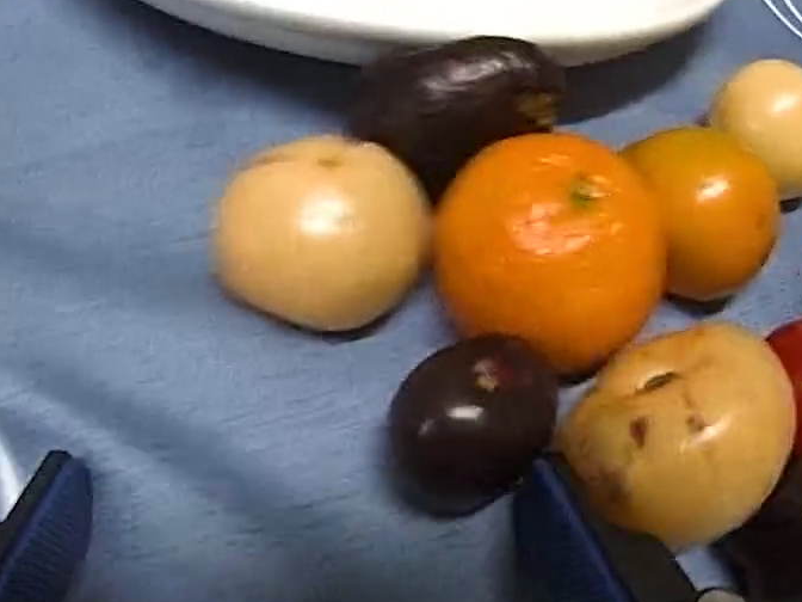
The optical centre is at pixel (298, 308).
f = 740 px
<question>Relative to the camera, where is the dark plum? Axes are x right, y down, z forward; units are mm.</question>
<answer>26, 24, 109</answer>
